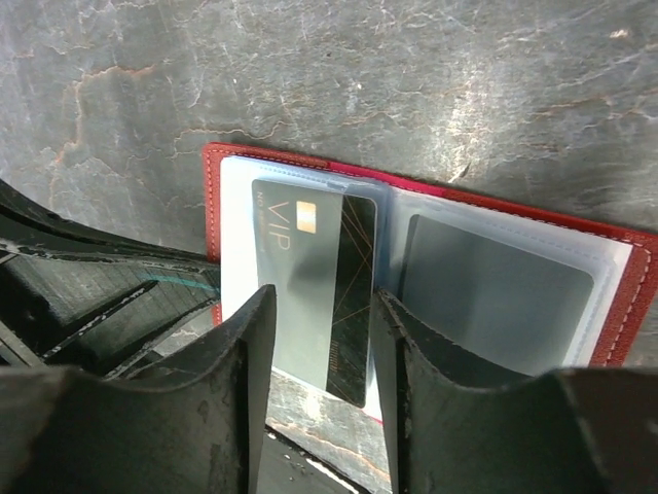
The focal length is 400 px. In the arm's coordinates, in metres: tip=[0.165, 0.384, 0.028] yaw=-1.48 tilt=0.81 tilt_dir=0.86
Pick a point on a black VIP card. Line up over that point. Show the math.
Black VIP card: at (314, 234)
Where the gripper would land: (328, 291)
Offset right in the image ~ -0.005 m
Offset up in the image ~ 0.022 m
Image right, in the arm's axes = (cos(yaw), sin(yaw)) = (cos(-1.48), sin(-1.48)) = (0.091, -0.996)
Image up, in the arm's axes = (-sin(yaw), cos(yaw)) = (0.996, 0.091)
Move = offset right * image right + offset up * image up = -0.005 * (0.091, -0.996) + 0.022 * (0.996, 0.091) = (0.021, 0.007) m
Goal = tip + move = (0.165, 0.384) + (0.021, 0.007) = (0.186, 0.391) m
Length of the move = sqrt(0.021**2 + 0.007**2) = 0.022 m
Lined up already (within 0.02 m)? 0.022 >= 0.02, so no
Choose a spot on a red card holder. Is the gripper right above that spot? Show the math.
Red card holder: at (633, 297)
Where the gripper would land: (328, 291)
Offset right in the image ~ 0.091 m
Offset up in the image ~ 0.018 m
Image right, in the arm's axes = (cos(yaw), sin(yaw)) = (cos(-1.48), sin(-1.48)) = (0.091, -0.996)
Image up, in the arm's axes = (-sin(yaw), cos(yaw)) = (0.996, 0.091)
Move = offset right * image right + offset up * image up = 0.091 * (0.091, -0.996) + 0.018 * (0.996, 0.091) = (0.026, -0.089) m
Goal = tip + move = (0.165, 0.384) + (0.026, -0.089) = (0.191, 0.295) m
Length of the move = sqrt(0.026**2 + (-0.089)**2) = 0.093 m
Lined up (within 0.02 m)? 0.093 >= 0.02, so no
